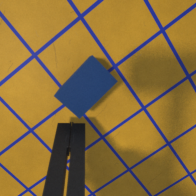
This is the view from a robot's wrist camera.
point [156, 56] vs the block at [85, 87], which is further away
Answer in JSON. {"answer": "point [156, 56]"}
Which one is closer up, point [89, 9] or point [110, 123]? Answer in JSON. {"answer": "point [89, 9]"}
Is point [148, 13] more remote from the camera than point [180, 93]? Answer in JSON. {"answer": false}
What's the distance to point [185, 70] from the camera position (centimeters)? Answer in JSON. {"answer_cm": 13.8}
How far apart are the block at [85, 87] and point [89, 9] in real space, point to point (centimeters)? Answer in JSON. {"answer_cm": 6.4}
How far is point [38, 6] from where the picture was taken (centimeters)? Answer in JSON. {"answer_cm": 10.9}
Point [110, 123] and point [38, 6]: distance (centimeters)? Answer in JSON. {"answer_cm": 11.6}
